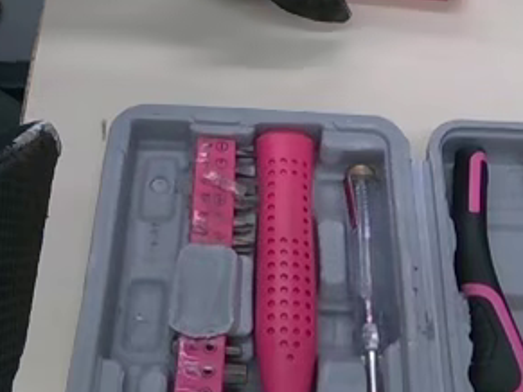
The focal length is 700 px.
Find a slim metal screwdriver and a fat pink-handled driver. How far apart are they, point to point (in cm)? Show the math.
Slim metal screwdriver: at (367, 276), depth: about 25.4 cm
Fat pink-handled driver: at (286, 267), depth: about 25.2 cm
Difference across the image: about 3.0 cm
Depth difference = 25.4 - 25.2 = 0.2 cm
Straight-line distance = sqrt(difference across the image^2 + depth difference^2) = sqrt(3.0^2 + 0.2^2) = 3.0 cm
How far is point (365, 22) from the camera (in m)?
0.336
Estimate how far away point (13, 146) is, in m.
0.086
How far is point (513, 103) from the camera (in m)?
0.313
